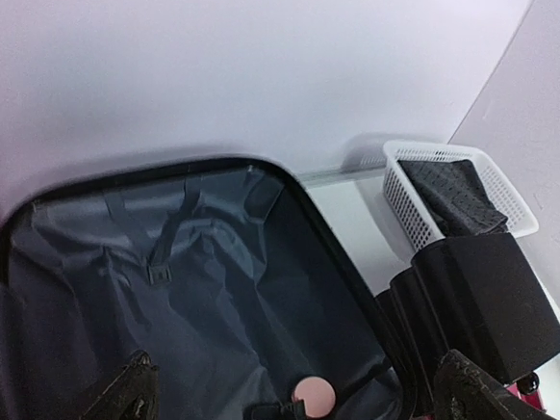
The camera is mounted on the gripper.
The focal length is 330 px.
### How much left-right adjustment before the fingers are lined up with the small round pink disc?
right: 1.9 cm

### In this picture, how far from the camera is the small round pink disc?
approximately 35.7 cm

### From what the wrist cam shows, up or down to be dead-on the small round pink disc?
down

